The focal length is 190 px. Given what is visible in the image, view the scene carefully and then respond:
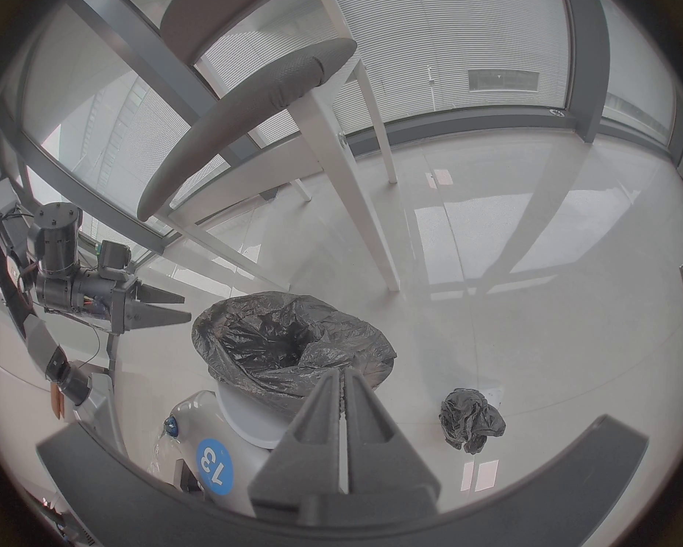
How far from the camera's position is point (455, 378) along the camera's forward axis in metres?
0.319

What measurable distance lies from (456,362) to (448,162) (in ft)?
1.907

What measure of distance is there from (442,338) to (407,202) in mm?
379

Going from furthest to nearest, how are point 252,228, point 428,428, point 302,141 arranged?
point 252,228 → point 428,428 → point 302,141

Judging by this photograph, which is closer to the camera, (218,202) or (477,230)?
(218,202)

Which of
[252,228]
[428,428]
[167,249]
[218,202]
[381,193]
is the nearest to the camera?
[218,202]

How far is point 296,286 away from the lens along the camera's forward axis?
1.803ft

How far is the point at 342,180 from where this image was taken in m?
0.169

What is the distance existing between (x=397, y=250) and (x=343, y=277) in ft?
0.517

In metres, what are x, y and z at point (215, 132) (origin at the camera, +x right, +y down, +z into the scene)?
(-0.094, -0.105, 0.105)

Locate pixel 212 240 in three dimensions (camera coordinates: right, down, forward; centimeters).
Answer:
(-27.4, -7.0, 35.1)

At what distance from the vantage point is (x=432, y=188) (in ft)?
1.655

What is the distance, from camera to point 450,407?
221 mm

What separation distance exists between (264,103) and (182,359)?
3.332 feet

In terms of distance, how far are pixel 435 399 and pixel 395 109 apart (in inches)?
35.26

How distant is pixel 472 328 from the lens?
34.0 centimetres

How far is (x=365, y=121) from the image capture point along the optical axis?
625 mm

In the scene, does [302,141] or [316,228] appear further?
[316,228]

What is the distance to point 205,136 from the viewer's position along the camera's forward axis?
10.8cm

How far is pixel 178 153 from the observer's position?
0.410 ft

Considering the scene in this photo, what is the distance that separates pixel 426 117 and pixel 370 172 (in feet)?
1.016

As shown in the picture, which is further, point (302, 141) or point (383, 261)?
point (383, 261)

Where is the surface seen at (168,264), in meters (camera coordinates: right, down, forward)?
(-1.316, -0.067, 1.133)
